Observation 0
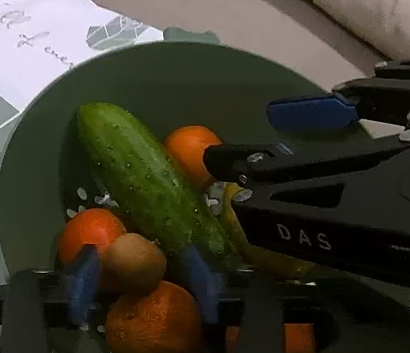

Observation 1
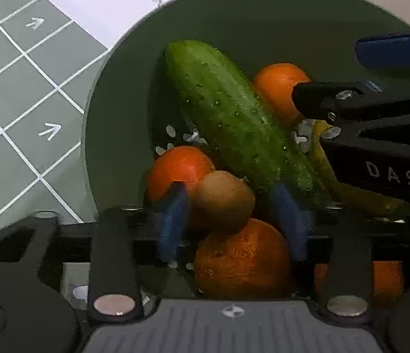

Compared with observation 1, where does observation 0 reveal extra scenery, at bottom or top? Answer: Top.
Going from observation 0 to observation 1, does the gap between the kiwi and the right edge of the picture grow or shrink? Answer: Shrink.
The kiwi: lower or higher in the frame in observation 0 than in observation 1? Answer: Lower.
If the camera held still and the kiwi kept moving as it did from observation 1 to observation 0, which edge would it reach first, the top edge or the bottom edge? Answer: The bottom edge.
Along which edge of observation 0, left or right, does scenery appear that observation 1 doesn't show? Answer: Right.
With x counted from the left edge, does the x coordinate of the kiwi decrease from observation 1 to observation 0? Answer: Yes.
